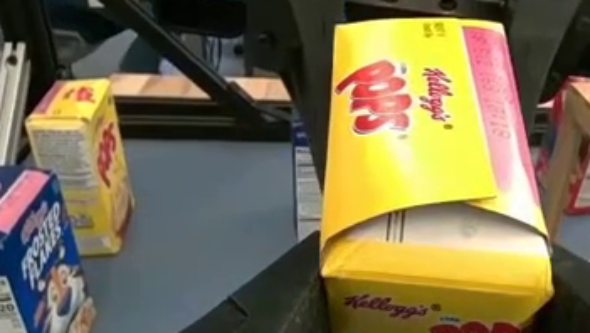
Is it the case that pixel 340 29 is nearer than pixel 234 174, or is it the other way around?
pixel 340 29

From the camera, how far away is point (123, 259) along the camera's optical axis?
0.463 meters

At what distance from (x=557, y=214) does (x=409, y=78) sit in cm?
33.1

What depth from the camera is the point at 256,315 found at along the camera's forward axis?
72 mm

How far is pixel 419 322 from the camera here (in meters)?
0.091

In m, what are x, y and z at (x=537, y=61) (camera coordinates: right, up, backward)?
(0.067, 0.029, -0.145)

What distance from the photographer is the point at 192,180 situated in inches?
22.07

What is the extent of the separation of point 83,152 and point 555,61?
1.130 feet

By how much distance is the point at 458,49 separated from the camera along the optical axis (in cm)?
11.4

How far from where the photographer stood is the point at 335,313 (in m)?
0.094

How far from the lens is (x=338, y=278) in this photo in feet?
0.289

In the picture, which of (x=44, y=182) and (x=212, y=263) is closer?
(x=44, y=182)

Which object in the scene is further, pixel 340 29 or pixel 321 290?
pixel 340 29

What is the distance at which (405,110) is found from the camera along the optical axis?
4.13 inches

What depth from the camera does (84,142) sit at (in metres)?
0.412

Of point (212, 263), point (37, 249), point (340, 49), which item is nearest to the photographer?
point (340, 49)

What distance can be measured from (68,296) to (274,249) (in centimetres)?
16.0

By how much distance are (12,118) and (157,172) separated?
0.142m

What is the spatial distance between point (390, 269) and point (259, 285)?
0.81 inches

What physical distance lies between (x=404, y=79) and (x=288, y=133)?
515mm

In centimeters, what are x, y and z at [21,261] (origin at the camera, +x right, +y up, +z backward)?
(-14.2, -5.0, -31.3)

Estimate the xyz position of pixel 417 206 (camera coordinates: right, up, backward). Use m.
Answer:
(0.020, -0.007, -0.089)

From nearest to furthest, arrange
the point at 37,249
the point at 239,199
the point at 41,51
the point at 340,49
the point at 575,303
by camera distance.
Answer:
the point at 575,303
the point at 340,49
the point at 37,249
the point at 239,199
the point at 41,51
